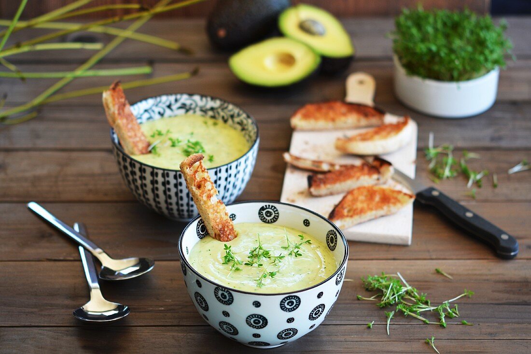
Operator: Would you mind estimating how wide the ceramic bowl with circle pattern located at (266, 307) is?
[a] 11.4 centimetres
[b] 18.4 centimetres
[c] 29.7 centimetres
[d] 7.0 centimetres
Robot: [a] 11.4 centimetres
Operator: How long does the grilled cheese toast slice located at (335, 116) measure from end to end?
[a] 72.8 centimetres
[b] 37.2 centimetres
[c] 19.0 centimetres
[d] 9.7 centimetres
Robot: [d] 9.7 centimetres
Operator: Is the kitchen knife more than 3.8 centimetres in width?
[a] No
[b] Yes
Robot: [a] No
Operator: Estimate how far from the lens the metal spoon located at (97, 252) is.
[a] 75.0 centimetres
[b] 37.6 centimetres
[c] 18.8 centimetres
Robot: [a] 75.0 centimetres
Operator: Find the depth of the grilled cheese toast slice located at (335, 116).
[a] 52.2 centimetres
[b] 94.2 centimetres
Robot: [b] 94.2 centimetres
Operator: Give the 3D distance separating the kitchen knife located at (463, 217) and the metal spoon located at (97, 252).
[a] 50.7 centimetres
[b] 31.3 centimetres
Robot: [b] 31.3 centimetres
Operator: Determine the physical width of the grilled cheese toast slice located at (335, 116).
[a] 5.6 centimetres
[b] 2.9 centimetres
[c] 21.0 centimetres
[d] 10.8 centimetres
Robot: [b] 2.9 centimetres
